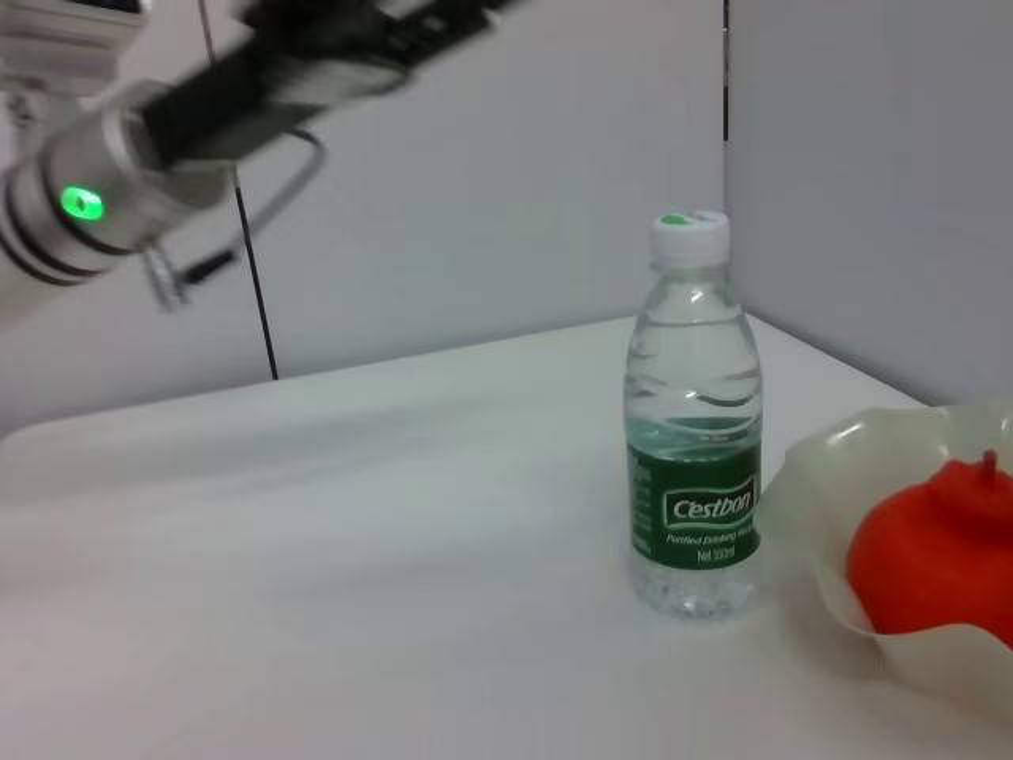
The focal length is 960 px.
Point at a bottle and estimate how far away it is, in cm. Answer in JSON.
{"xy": [694, 380], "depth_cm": 38.5}
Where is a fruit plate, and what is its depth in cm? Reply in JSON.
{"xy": [842, 471], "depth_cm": 46.7}
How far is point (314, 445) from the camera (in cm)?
64.7
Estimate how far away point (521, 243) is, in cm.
79.2
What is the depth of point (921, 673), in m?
0.368
